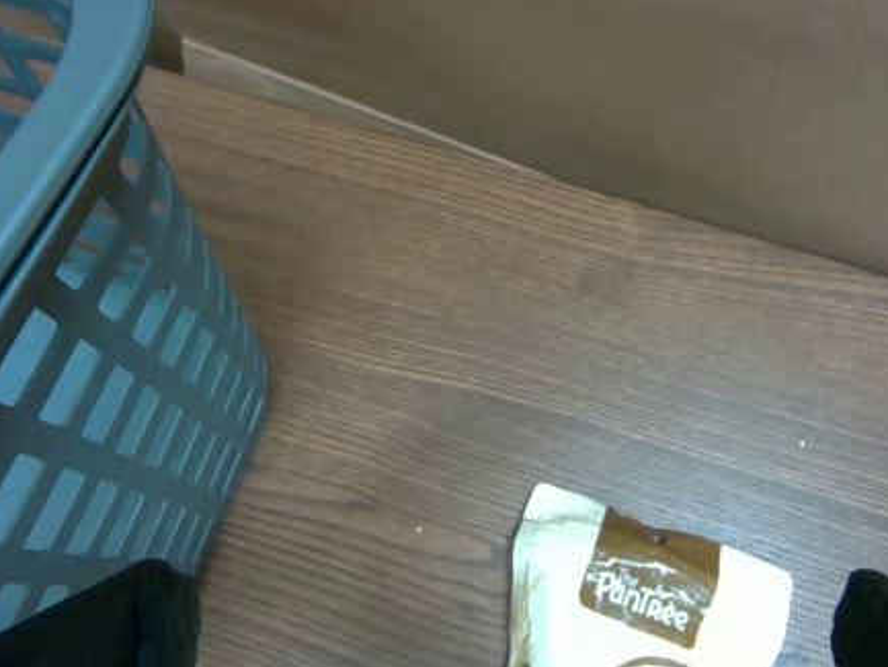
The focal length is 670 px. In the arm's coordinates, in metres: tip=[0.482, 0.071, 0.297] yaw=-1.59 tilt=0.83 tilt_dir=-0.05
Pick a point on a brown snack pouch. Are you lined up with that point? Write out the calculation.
Brown snack pouch: at (651, 610)
Where the gripper would land, going straight down: (488, 621)
Offset right in the picture ≈ 0.087 m
Offset up in the picture ≈ 0.006 m
Picture right, in the arm's axes = (cos(yaw), sin(yaw)) = (cos(-1.59), sin(-1.59)) = (-0.019, -1.000)
Picture up, in the arm's axes = (-sin(yaw), cos(yaw)) = (1.000, -0.019)
Move = offset right × picture right + offset up × picture up = 0.087 × (-0.019, -1.000) + 0.006 × (1.000, -0.019) = (0.004, -0.087) m
Goal = tip + move = (0.482, 0.071) + (0.004, -0.087) = (0.486, -0.016) m
Length of the move = √(0.004² + (-0.087)²) = 0.087 m
Lined up (within 0.02 m)? 0.087 ≥ 0.02, so no
